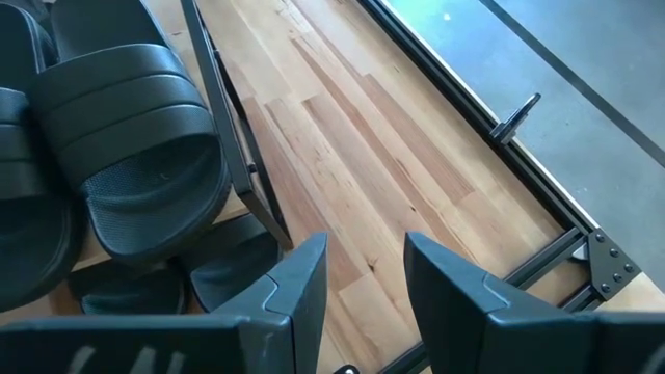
> In the gripper's own coordinates, how far up or down is the strapped slide at (126, 118) from its approach axis?
It's 2.3 cm up.
> How far is the strap at (22, 180) in front of your fingers, counting only the gripper's forward direction?
I'd say 9.1 cm.
> remaining gripper advance to the strapped slide at (126, 118)?
11.2 cm from the fingertips.
> How far laterally do the gripper fingers have to travel to be aligned with the strapped slide at (126, 118)?
From here, 14.3 cm left.
